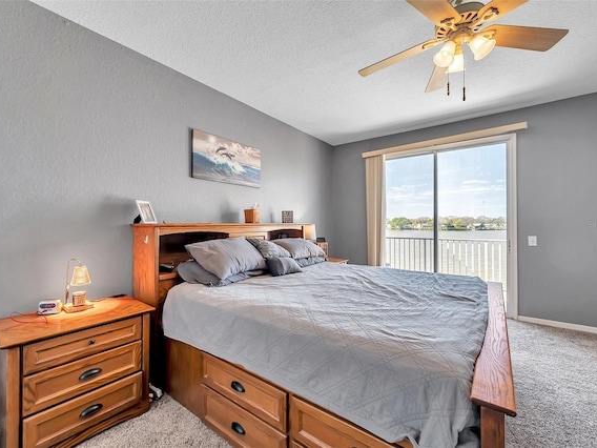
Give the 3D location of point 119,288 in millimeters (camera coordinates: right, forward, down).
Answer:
(-1402, 2072, 503)

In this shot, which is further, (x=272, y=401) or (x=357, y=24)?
(x=357, y=24)

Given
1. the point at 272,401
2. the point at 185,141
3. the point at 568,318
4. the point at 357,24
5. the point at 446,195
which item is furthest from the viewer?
the point at 446,195

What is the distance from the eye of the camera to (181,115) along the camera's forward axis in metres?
2.53

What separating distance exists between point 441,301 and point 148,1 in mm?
2644

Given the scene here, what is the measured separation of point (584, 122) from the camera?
10.4ft

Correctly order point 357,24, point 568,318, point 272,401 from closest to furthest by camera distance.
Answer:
1. point 272,401
2. point 357,24
3. point 568,318

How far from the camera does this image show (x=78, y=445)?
144 cm

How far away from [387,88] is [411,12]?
3.48ft

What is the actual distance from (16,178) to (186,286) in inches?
48.0

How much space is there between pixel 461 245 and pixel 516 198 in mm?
911

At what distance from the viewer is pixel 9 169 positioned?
1.58 metres

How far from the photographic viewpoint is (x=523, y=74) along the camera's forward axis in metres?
2.67

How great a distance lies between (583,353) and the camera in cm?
260

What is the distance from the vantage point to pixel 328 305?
60.8 inches

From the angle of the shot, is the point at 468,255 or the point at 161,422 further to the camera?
the point at 468,255

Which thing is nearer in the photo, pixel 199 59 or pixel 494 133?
pixel 199 59

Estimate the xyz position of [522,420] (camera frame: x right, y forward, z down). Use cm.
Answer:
(139, 175, 122)

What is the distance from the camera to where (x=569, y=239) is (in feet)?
10.6

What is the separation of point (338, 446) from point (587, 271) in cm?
367

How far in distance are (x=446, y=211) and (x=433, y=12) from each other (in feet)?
10.1

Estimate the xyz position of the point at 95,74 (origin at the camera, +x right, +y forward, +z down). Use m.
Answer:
(-1.51, 1.97, -1.11)

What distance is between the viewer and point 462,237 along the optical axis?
4008 millimetres
